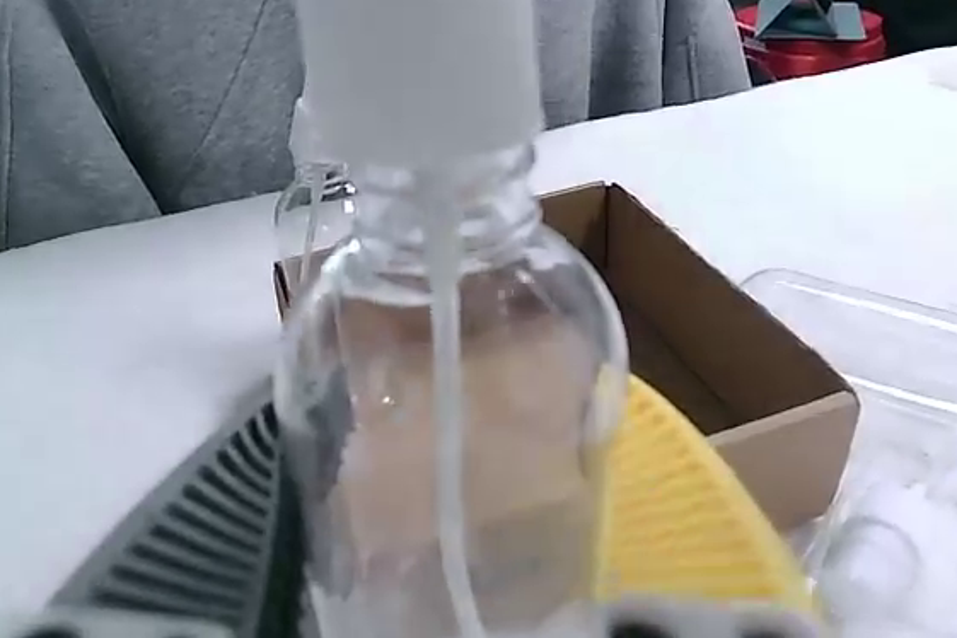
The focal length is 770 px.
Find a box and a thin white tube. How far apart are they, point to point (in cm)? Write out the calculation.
Box: pixel (734, 347), depth: about 27.4 cm
Thin white tube: pixel (442, 215), depth: about 8.3 cm
Difference in the image plane: about 11.4 cm
Depth difference = 27.4 - 8.3 = 19.1 cm
Straight-line distance = sqrt(difference in the image plane^2 + depth difference^2) = sqrt(11.4^2 + 19.1^2) = 22.2 cm
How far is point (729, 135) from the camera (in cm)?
48.3
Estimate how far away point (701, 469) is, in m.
0.09
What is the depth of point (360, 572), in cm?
9.6
